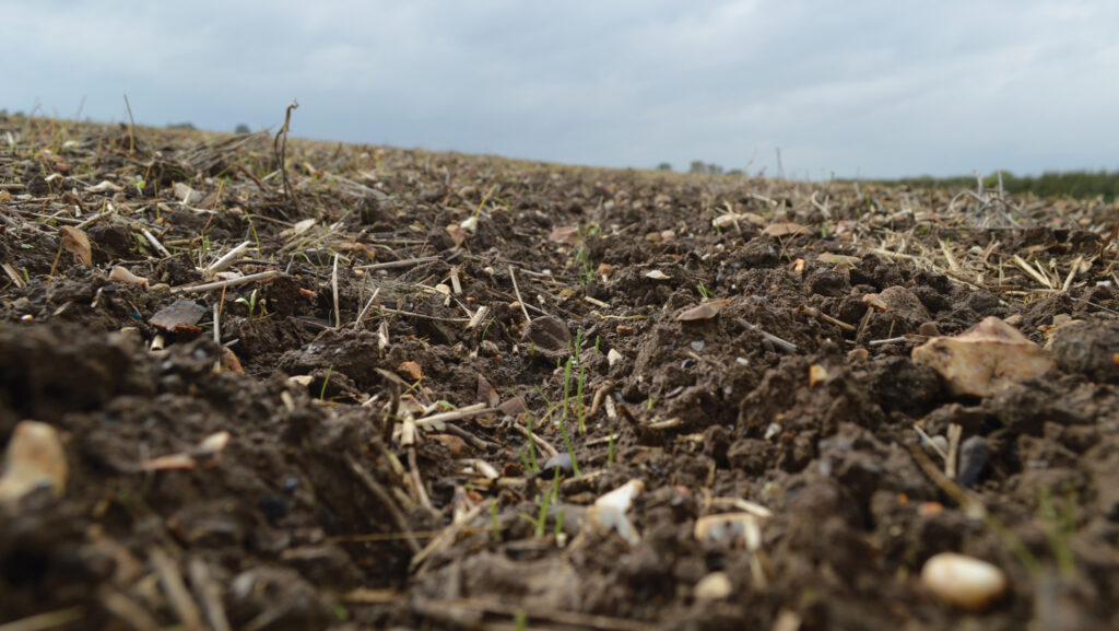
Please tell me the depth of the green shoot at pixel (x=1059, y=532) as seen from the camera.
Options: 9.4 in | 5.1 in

9.4 in

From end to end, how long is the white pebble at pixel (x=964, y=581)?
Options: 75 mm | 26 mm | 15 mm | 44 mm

26 mm

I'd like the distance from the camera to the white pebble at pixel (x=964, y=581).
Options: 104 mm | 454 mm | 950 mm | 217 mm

217 mm

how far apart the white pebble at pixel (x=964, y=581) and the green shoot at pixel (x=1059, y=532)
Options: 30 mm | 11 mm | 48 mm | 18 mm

48 mm

